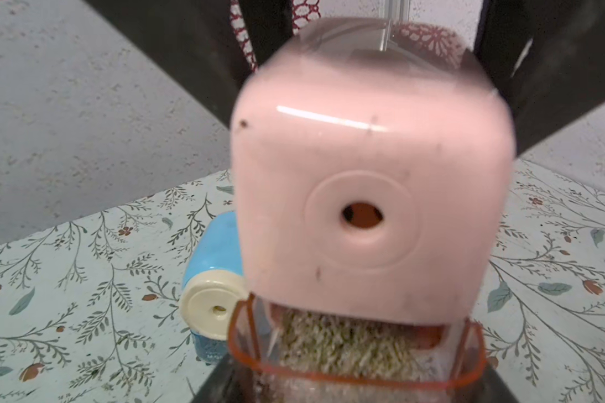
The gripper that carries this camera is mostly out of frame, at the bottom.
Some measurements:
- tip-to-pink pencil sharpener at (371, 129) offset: Right 0.2 cm, up 6.6 cm and back 0.7 cm.
